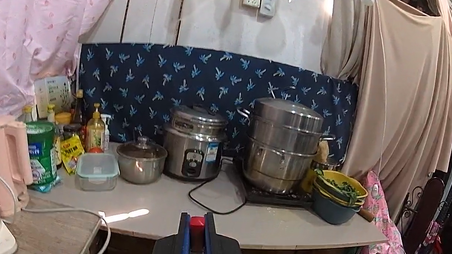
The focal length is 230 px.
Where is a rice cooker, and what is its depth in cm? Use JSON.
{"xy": [195, 138], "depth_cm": 82.2}
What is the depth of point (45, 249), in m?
0.398
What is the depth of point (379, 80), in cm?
85.7
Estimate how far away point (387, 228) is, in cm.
75.7
